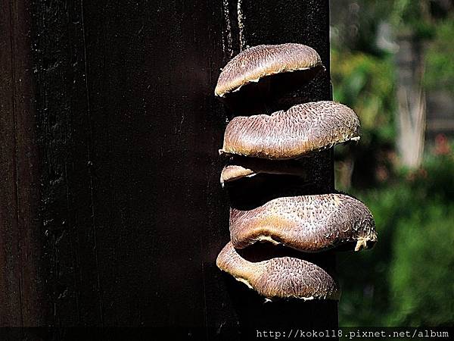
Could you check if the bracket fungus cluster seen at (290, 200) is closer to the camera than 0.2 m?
no
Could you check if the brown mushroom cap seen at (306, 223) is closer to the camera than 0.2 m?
no
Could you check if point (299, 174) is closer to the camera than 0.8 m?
yes
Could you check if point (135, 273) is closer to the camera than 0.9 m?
yes
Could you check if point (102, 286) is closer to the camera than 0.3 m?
no
